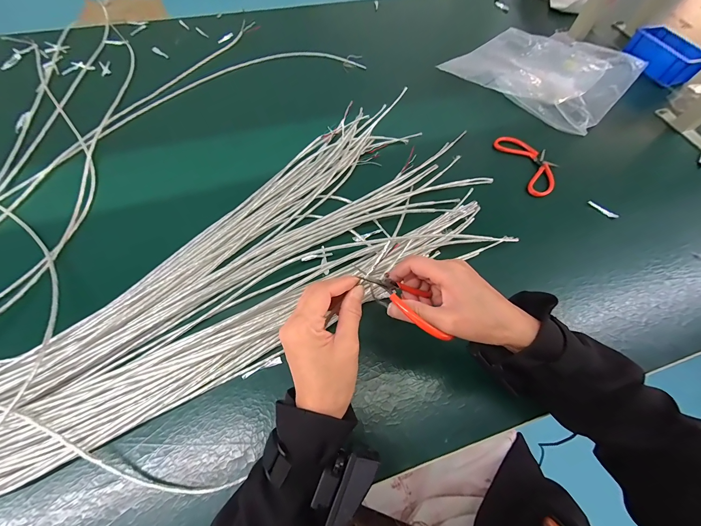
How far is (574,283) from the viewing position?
0.423 metres

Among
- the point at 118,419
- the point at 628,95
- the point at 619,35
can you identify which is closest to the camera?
the point at 118,419

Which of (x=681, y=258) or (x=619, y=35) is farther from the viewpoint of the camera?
(x=619, y=35)

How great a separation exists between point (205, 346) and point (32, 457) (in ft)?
0.587

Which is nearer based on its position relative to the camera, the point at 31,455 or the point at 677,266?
the point at 31,455

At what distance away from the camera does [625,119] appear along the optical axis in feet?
2.026

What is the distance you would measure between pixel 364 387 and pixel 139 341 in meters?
0.268

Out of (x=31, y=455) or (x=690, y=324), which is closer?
(x=31, y=455)

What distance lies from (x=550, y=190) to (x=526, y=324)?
0.325m

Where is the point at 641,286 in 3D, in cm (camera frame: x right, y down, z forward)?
(40.6, 3.3, 42.1)

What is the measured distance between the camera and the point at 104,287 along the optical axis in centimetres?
39.7

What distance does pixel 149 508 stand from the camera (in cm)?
28.8

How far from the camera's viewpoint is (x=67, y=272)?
0.389m

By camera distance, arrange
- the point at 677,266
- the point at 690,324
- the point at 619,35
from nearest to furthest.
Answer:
the point at 690,324 → the point at 677,266 → the point at 619,35

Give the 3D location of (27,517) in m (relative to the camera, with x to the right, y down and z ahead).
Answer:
(-0.298, 0.236, 0.280)

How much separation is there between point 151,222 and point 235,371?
278 mm

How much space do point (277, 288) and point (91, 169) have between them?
0.366m

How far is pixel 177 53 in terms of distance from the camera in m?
0.643

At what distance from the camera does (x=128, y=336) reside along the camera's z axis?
1.151ft

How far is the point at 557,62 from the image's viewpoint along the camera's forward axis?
641 mm

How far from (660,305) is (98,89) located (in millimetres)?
998

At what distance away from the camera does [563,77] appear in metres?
0.617

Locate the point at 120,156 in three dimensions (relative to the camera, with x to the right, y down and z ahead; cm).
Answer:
(-37.1, -17.2, 48.8)
